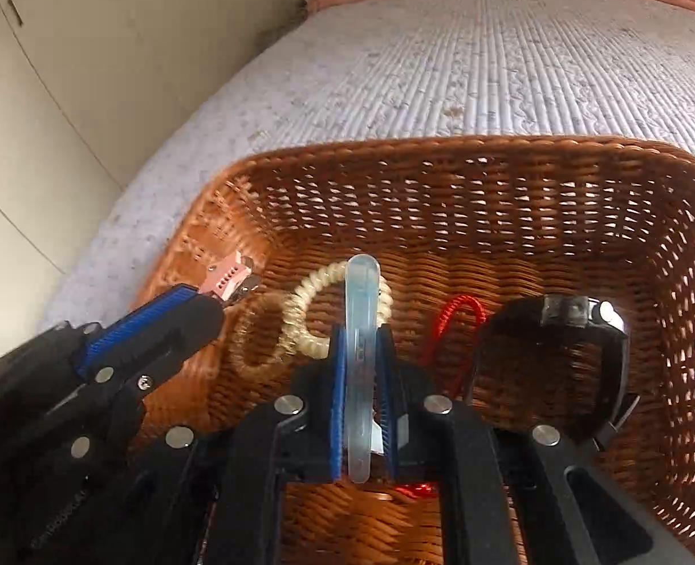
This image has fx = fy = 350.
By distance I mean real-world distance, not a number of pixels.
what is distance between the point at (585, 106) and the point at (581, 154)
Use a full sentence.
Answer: Taking depth into account, the point at (585, 106) and the point at (581, 154) are 17.9 centimeters apart.
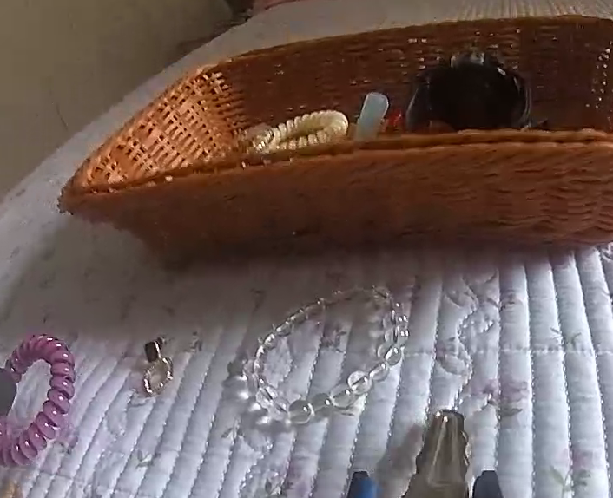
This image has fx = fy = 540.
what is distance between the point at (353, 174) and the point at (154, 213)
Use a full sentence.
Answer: Taking depth into account, the point at (353, 174) and the point at (154, 213) are 9.8 centimeters apart.
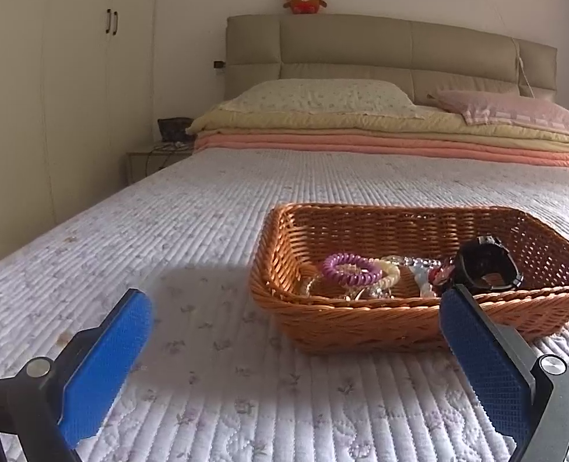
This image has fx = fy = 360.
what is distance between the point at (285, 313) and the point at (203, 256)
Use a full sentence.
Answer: Taking depth into account, the point at (285, 313) and the point at (203, 256) are 21.2 centimeters apart.
